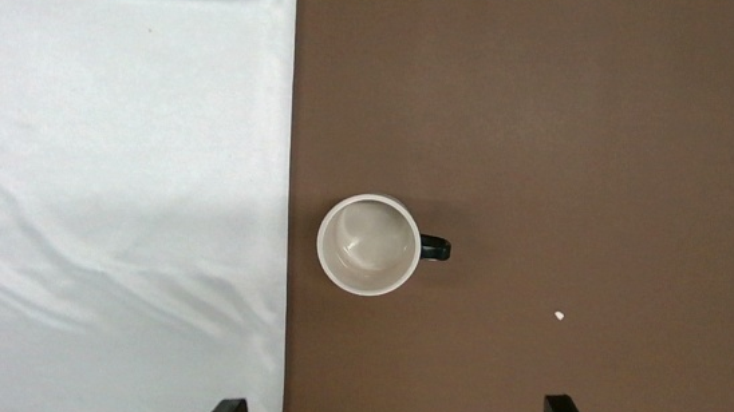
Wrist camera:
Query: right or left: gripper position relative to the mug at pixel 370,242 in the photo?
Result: right
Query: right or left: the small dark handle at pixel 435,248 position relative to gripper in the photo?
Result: right
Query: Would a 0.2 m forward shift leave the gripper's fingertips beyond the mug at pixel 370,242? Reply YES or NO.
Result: NO
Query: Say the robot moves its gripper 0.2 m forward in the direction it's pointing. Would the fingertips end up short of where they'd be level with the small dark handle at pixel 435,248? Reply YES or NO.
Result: YES
